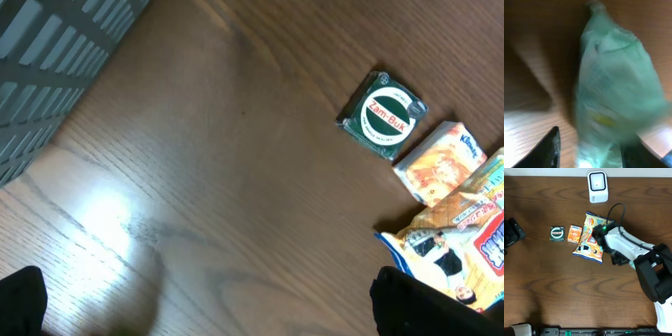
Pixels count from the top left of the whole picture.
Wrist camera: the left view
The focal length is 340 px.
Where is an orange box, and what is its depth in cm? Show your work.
Position in the image: (438, 162)
Opposite edges: (409, 191), (471, 134)
Apparent span = √((471 − 409)² + (191 − 134)²) = 84 px
True span ≈ 7.8 cm
Depth = focal length × true span ÷ apparent span = 340 × 7.8 ÷ 84 = 31.6 cm
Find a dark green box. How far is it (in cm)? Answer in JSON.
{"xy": [382, 115], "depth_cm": 32.7}
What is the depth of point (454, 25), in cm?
34.1
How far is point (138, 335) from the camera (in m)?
0.375
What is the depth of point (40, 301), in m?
0.096
